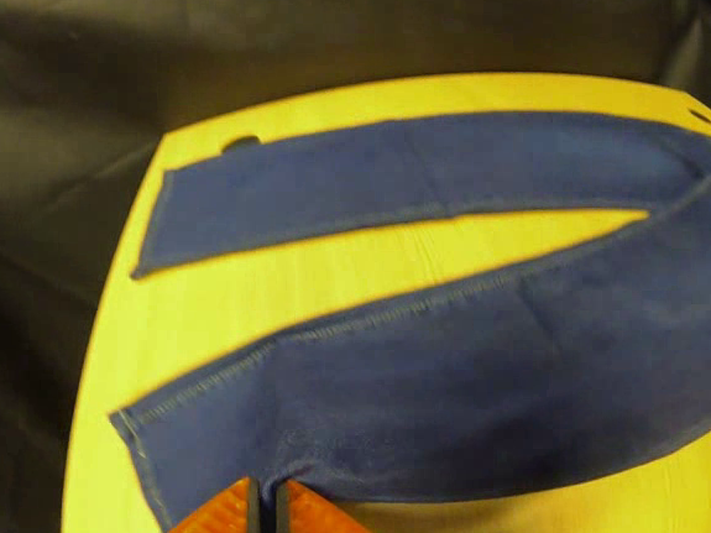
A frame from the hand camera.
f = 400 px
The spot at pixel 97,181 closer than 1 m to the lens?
Yes.
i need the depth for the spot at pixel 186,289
The spot at pixel 186,289 sits about 32.2 cm away.
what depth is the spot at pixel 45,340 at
50.9 cm or so.
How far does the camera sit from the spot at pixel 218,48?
43.3 cm from the camera.
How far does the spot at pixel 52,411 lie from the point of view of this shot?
It's 44.5 cm away.
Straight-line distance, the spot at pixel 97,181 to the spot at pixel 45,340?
Approximately 32.5 cm.
